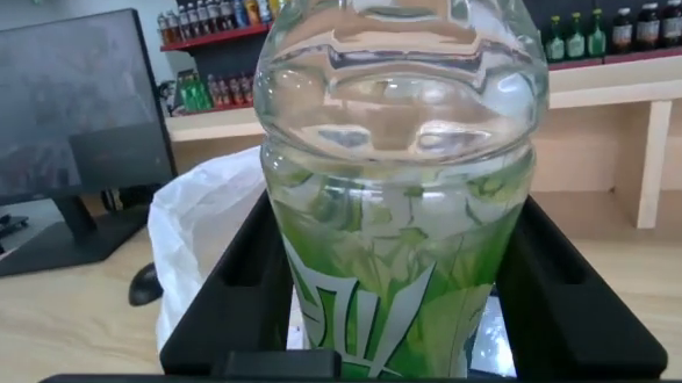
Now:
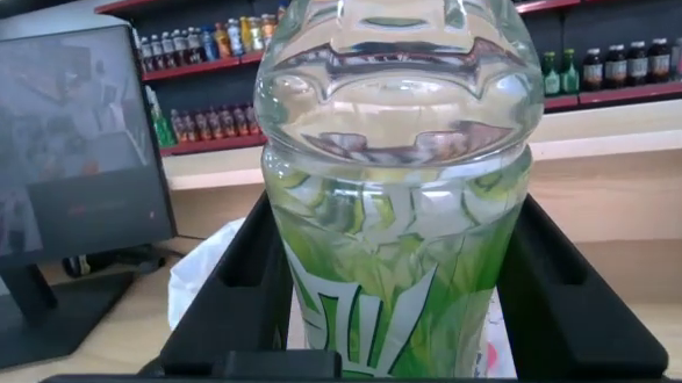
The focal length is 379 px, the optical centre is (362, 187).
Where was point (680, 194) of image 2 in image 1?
[589, 153]
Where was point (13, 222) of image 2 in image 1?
[60, 164]
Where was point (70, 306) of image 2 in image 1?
[106, 231]
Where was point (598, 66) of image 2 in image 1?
[628, 27]
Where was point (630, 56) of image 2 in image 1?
[664, 15]
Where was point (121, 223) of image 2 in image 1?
[135, 166]
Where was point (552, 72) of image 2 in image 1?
[576, 34]
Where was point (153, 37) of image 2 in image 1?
[189, 5]
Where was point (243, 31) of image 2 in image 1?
out of view
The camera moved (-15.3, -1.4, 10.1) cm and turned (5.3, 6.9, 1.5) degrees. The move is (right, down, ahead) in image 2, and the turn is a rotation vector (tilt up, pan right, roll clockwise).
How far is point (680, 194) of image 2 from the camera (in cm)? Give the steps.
Match in image 1: (589, 153)
Lens distortion: small
Corrected for the turn = (589, 153) rotated by (-5.3, -6.9, -1.5) degrees = (530, 184)
Disparity in x = 530 − 680 = -150 px
Pixels from centre = 530 − 362 = 168 px
Depth = (focal length × move right − pixels from centre × move ahead) / disparity = (379 × (-15.3) − 168 × 10.1) / (-150) = (-5798.7 − 1696.8) / (-150) = -7495.5 / (-150) = 50.0 cm
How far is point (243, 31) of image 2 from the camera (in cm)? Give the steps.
Match in image 1: out of view, so can't triangulate
Depth by eye ≈ 192.0 cm
